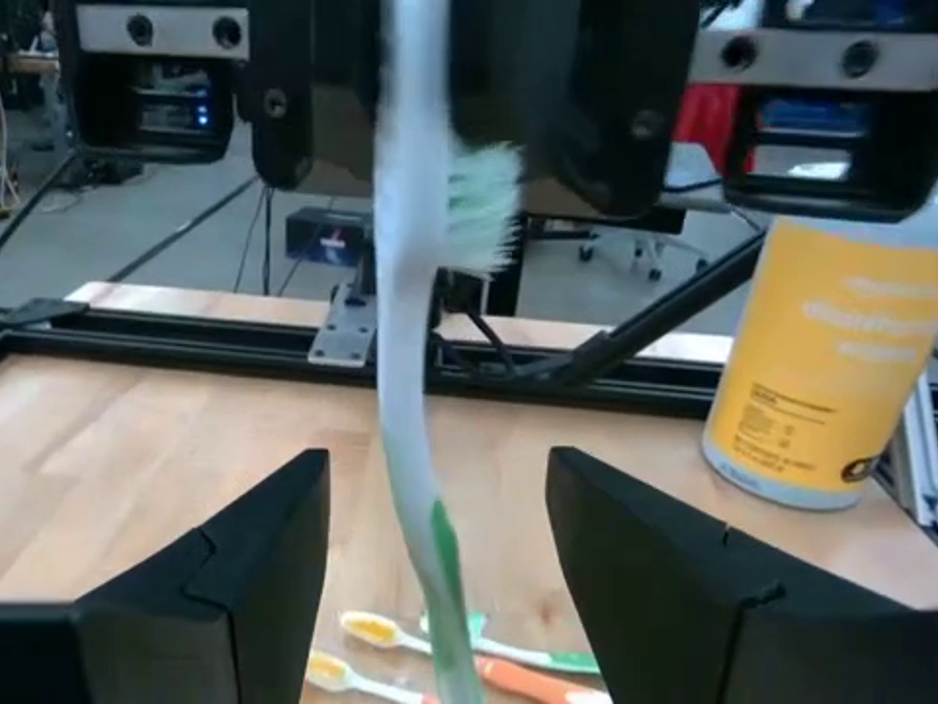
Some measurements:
Question: how far r the fingers from the big yellow white-lidded container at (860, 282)
Answer: 37 cm

